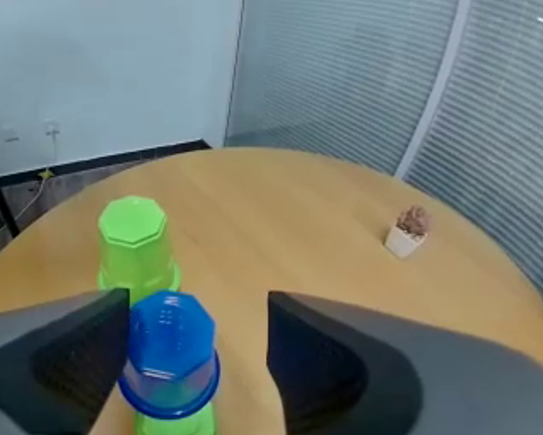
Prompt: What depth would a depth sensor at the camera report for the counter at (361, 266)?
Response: That's 0.419 m.

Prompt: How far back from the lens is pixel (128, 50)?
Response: I'd estimate 1.080 m.

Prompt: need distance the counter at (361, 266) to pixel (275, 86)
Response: Roughly 1.084 m.

